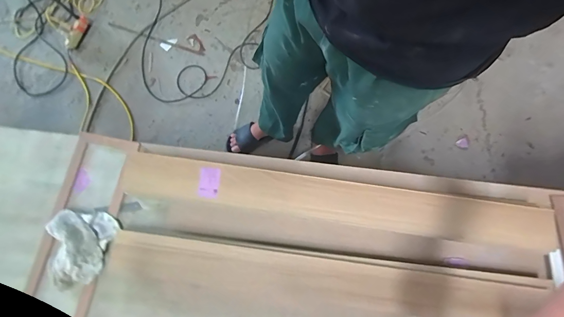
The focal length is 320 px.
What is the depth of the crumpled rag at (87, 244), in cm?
65.4
